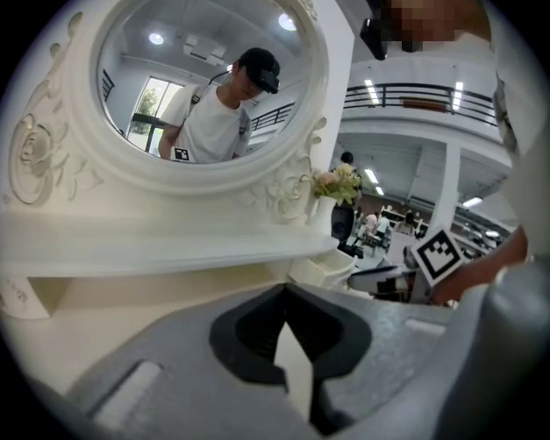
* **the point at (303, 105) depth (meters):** 0.261
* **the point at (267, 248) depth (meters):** 0.223
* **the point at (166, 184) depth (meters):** 0.166
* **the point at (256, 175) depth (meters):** 0.262
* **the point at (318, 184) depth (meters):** 0.408
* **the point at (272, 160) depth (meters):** 0.271
